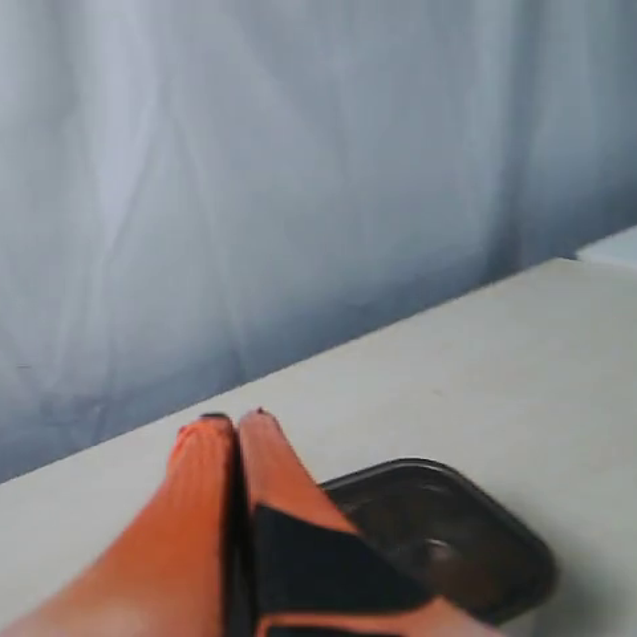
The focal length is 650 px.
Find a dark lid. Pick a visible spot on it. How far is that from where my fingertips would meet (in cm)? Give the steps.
Where the fingertips would meet: at (237, 462), depth ≈ 12.0 cm
Dark lid: at (417, 510), depth ≈ 53.1 cm
Ahead = object depth - fingertip depth = 53.1 - 12.0 = 41.1 cm
Right of the fingertips ≈ 15.1 cm
Down from the fingertips ≈ 14.7 cm
Total distance = √(ahead² + right² + down²) = √(41.1² + 15.1² + 14.7²) = 46.2 cm
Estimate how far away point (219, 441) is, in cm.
10.2
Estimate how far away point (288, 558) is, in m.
0.07
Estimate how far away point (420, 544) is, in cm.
53.2
